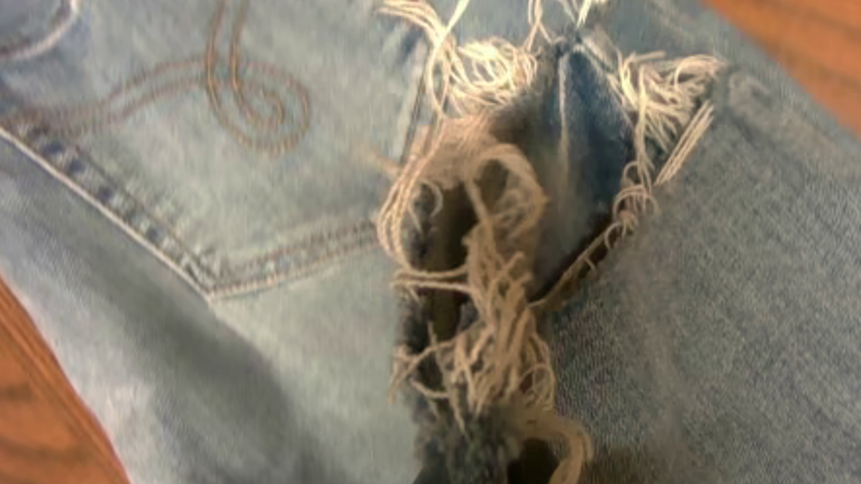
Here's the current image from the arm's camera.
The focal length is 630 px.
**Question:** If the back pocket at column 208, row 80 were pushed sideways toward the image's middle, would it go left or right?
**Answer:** right

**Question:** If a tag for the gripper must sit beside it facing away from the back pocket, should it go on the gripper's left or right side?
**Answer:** right

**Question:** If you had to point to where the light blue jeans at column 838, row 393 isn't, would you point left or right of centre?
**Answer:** left

